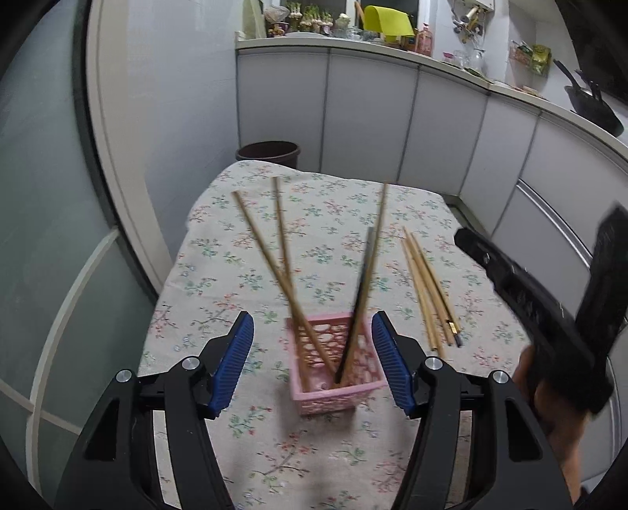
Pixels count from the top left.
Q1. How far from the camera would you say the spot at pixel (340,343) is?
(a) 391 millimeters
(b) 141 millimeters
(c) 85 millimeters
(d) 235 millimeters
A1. d

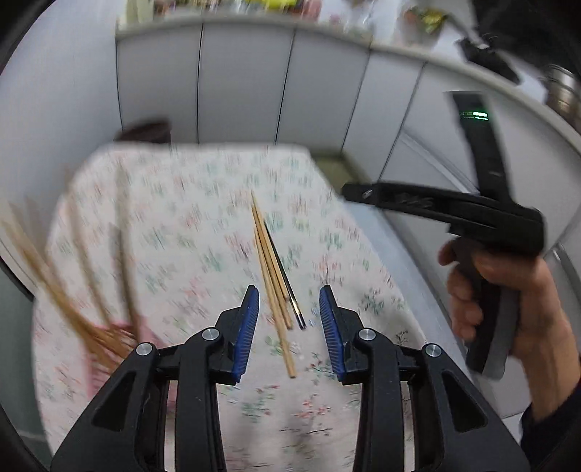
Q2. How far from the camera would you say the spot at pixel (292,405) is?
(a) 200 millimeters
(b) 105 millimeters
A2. a

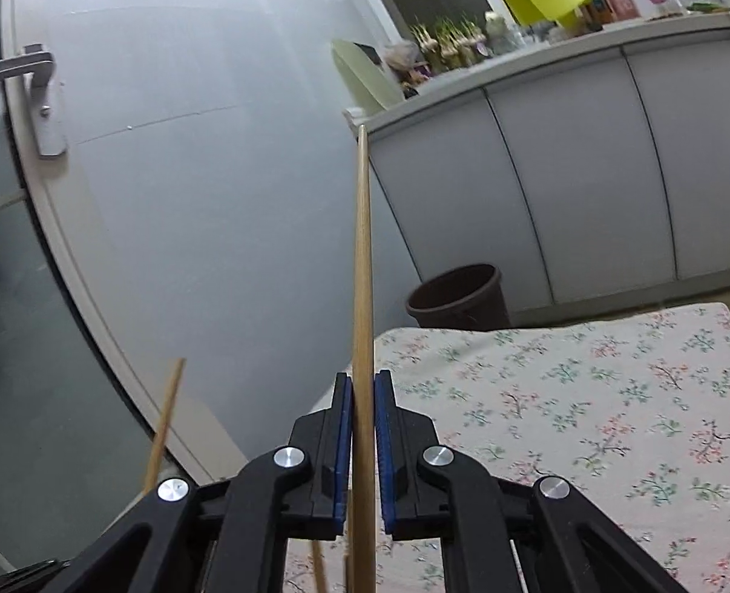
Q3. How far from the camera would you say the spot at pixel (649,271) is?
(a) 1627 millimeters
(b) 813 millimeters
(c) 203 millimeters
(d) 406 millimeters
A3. b

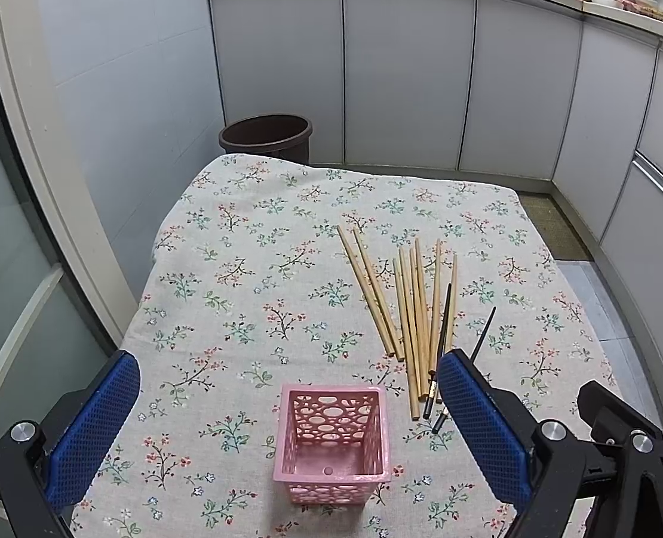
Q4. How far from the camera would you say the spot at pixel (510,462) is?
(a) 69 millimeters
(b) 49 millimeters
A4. a

